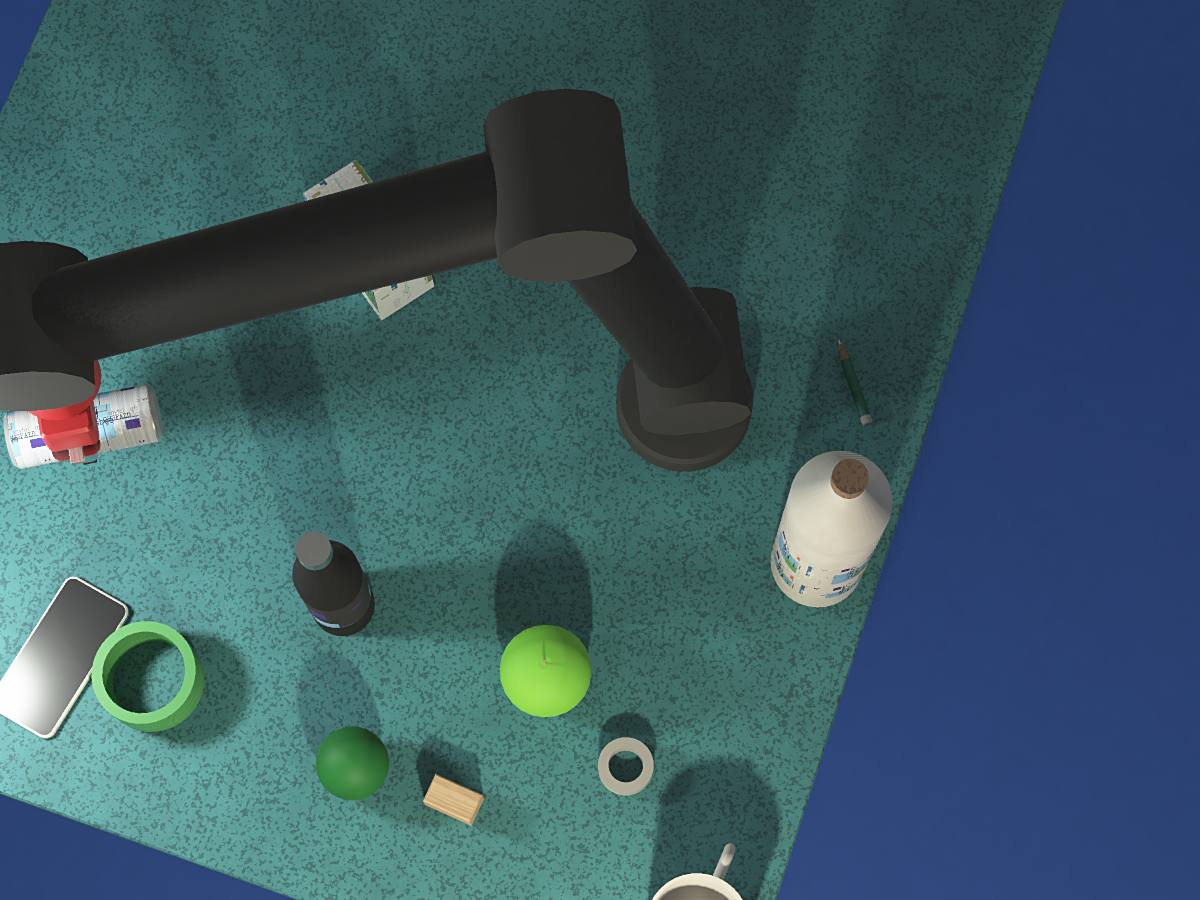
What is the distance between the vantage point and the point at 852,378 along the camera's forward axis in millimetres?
2218

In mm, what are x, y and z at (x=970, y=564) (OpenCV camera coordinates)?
(500, 155, 3100)

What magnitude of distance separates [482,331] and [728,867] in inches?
22.73

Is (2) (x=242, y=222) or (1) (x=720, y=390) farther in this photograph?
(1) (x=720, y=390)

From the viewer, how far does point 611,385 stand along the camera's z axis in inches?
87.72

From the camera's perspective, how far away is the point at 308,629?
216.3 centimetres

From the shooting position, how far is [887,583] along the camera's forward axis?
309.3 centimetres

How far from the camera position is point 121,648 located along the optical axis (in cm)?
213.5

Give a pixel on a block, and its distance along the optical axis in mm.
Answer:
(453, 799), 2087 mm

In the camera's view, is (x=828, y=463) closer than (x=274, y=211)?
No

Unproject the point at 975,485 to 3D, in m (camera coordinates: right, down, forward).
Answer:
(0.512, 0.048, 3.130)

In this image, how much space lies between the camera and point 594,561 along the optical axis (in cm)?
218.0

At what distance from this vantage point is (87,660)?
2148 mm

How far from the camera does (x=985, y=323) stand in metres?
3.193

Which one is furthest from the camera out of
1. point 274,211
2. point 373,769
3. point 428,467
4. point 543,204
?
point 428,467

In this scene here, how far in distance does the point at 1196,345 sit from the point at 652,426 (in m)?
1.358

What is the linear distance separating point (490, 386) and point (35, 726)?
534 mm

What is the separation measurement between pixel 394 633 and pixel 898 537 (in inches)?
44.18
